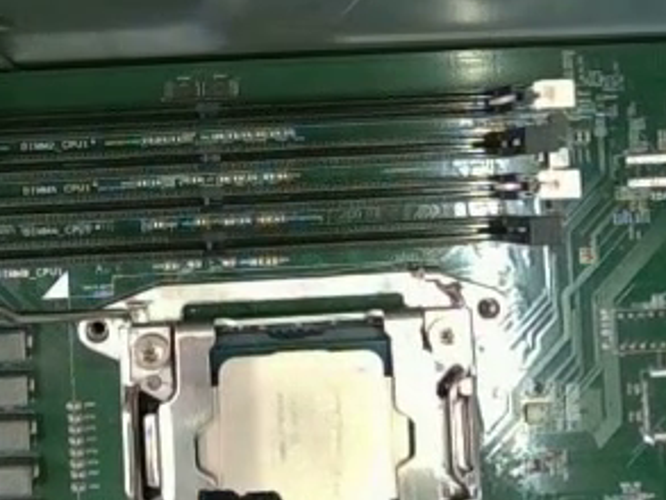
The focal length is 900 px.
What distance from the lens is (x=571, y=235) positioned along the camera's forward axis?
23.2 centimetres

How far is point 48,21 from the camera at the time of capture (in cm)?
17.6

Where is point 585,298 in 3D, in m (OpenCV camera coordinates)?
(0.060, 0.011, 0.234)

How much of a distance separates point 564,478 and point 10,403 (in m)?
0.134

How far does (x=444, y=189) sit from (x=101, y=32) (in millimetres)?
90

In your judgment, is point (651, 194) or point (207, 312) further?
point (651, 194)

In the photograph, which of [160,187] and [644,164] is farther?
[644,164]

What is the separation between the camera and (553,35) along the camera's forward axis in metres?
0.218

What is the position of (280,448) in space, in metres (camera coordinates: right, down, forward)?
(-0.013, 0.046, 0.213)

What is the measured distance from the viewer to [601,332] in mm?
235

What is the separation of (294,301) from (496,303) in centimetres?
4.9

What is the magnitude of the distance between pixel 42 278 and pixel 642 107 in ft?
0.499

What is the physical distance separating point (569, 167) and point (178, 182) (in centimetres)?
9.4

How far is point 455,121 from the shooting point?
0.222m

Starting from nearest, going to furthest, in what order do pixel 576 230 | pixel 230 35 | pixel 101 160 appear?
pixel 230 35, pixel 101 160, pixel 576 230

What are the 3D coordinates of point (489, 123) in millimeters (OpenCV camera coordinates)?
(37, -30, 223)

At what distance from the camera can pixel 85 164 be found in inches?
8.15

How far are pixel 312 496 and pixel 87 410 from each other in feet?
0.184

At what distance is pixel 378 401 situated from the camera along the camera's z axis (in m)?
0.217

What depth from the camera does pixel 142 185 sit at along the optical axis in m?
0.210

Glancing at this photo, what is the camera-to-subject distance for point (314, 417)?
21.4 cm

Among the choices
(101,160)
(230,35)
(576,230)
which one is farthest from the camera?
(576,230)

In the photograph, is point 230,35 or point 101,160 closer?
point 230,35
